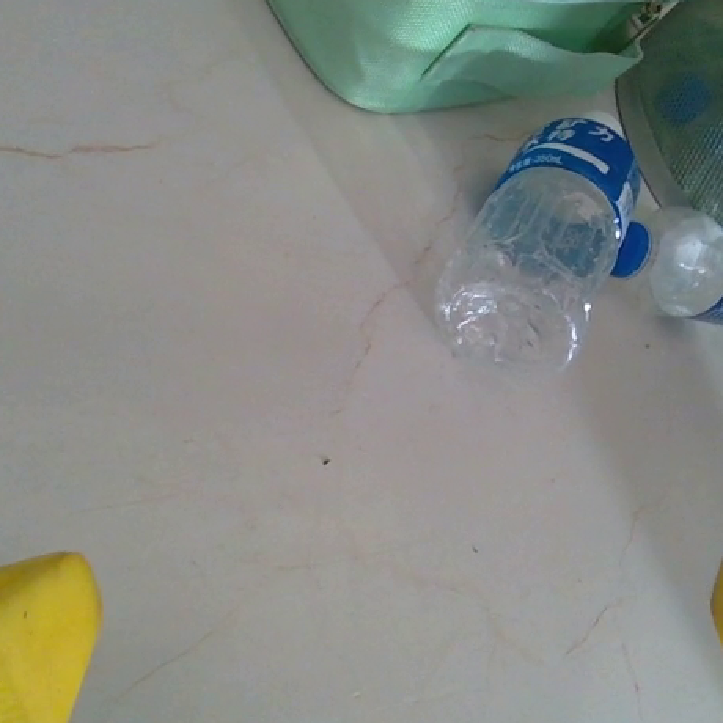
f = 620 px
If the blue-capped bottle @ (524, 274) were knocked straight sideways toward the closer of the photo's left and right edges, which edge would it head for, right or left? Right.
If the blue-capped bottle @ (524, 274) swapped spots with whatever lies at the centre of the frame, would the blue-capped bottle @ (524, 274) head right or left? Left.
